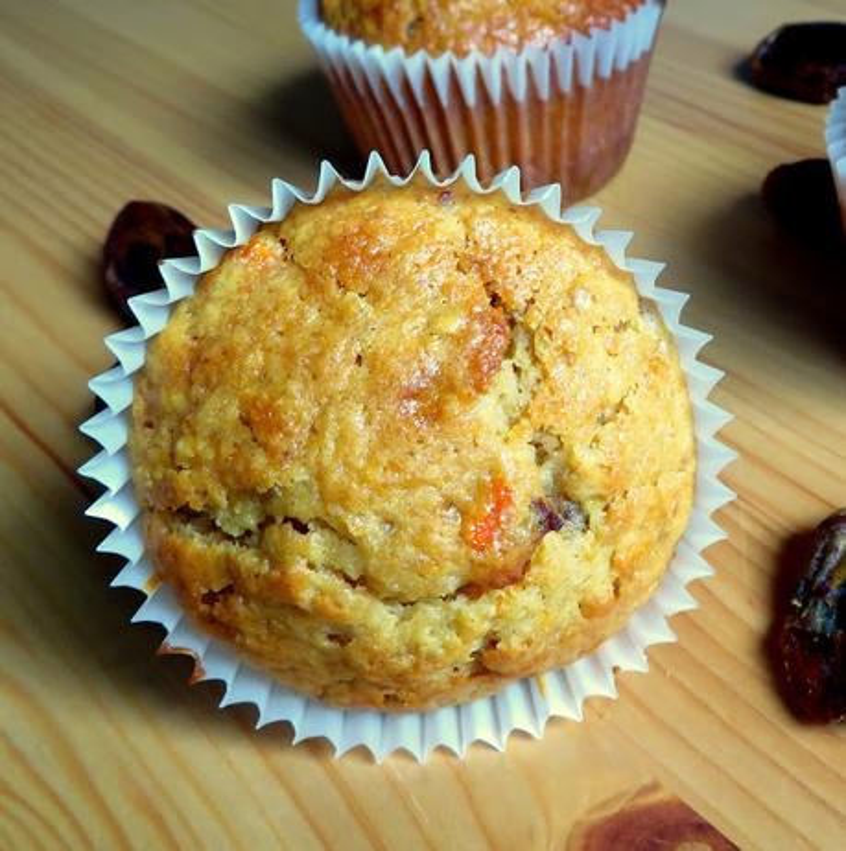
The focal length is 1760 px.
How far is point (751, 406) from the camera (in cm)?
23.3
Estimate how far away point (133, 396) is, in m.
0.20
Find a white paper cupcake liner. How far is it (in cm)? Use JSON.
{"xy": [439, 722], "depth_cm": 19.7}
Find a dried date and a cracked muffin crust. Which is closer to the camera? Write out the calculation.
Dried date: pixel (142, 249), depth ≈ 25.3 cm
Cracked muffin crust: pixel (413, 444), depth ≈ 17.8 cm
Depths: 17.8 < 25.3
Closer to the camera: cracked muffin crust
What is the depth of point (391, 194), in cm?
19.2
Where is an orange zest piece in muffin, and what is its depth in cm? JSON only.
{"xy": [489, 516], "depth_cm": 17.8}
